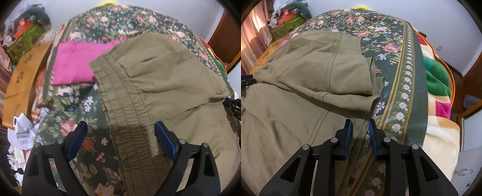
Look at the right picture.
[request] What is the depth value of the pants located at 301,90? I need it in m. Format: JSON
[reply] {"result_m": 0.124}
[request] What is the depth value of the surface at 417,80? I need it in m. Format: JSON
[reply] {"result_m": 0.143}
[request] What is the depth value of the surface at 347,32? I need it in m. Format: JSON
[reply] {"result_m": 0.296}
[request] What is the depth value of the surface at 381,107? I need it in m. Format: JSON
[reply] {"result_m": 0.126}
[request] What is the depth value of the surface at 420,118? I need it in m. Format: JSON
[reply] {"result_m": 0.100}
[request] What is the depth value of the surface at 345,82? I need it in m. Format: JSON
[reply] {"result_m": 0.120}
